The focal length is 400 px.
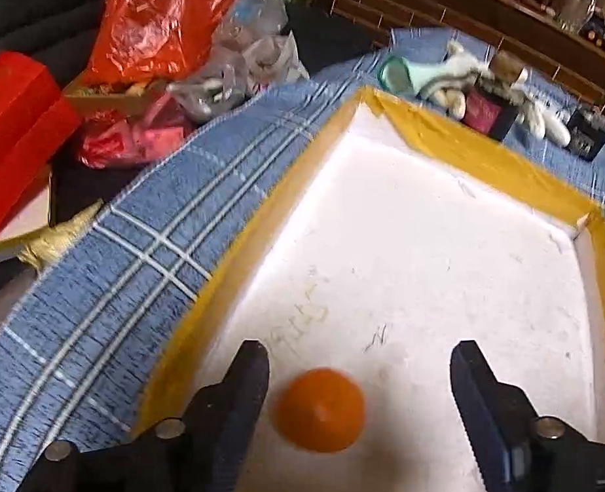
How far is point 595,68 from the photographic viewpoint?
880mm

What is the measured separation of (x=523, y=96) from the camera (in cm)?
36.1

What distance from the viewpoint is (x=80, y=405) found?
0.430ft

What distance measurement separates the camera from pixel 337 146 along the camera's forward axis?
0.29m

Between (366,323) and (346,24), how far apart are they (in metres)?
1.18

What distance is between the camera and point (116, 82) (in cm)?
64.8

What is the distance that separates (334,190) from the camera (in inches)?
10.39

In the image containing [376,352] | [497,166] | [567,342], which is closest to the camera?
[376,352]

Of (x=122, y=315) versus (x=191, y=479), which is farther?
(x=122, y=315)

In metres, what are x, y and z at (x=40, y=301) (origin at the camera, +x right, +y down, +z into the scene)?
(-0.118, 0.024, 0.151)

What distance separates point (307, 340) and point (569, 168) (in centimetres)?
37.8

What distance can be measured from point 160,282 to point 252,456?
3.45 inches

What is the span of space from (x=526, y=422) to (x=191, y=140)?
0.24m

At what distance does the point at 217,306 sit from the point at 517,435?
0.13m

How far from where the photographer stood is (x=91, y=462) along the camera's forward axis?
7.0cm

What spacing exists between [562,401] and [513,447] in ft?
0.54

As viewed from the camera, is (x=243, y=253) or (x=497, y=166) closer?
(x=243, y=253)

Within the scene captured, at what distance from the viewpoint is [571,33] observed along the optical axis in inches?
34.04

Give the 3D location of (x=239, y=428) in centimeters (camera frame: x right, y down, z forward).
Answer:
(-1.6, 4.3, 8.8)

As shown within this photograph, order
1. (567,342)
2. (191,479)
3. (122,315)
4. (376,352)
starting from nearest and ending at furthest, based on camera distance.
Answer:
(191,479), (122,315), (376,352), (567,342)

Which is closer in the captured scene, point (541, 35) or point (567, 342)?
point (567, 342)

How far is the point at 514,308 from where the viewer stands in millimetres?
228

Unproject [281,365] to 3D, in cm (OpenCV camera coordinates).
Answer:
(-1.0, 5.4, 17.7)
